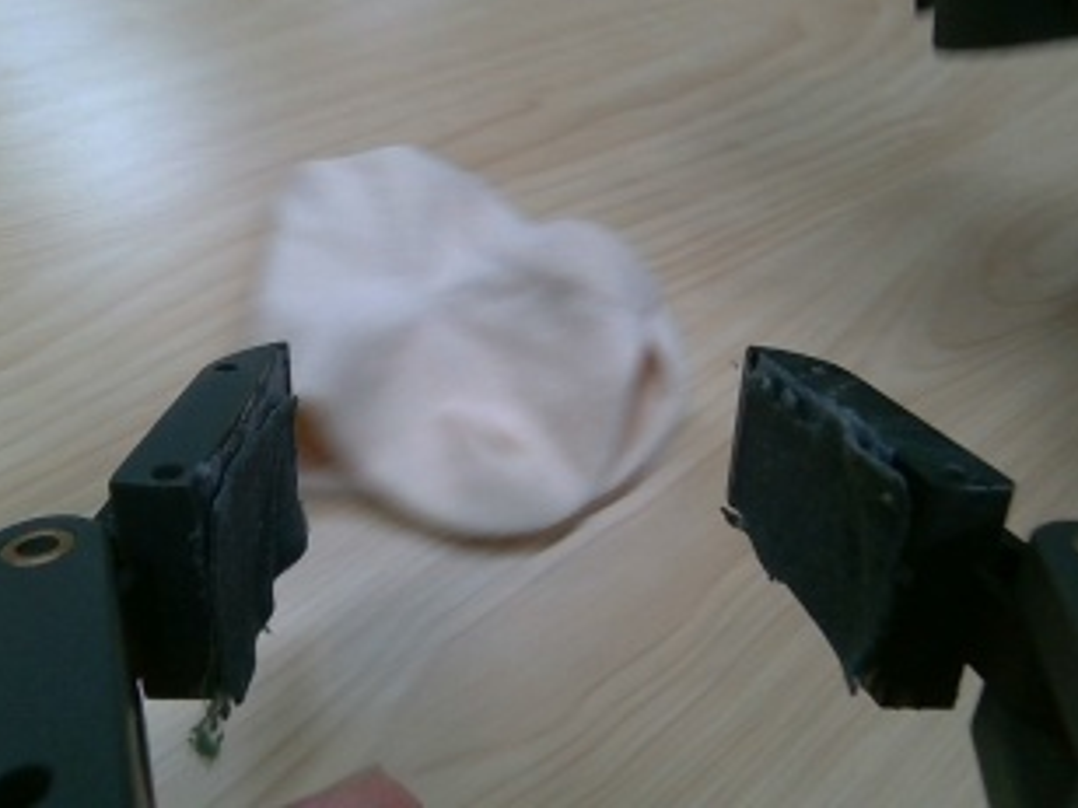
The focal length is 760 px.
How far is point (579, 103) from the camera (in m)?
0.241
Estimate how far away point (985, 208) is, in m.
0.235
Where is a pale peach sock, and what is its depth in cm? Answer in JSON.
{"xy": [470, 344], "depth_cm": 16.5}
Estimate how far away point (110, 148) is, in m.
0.199
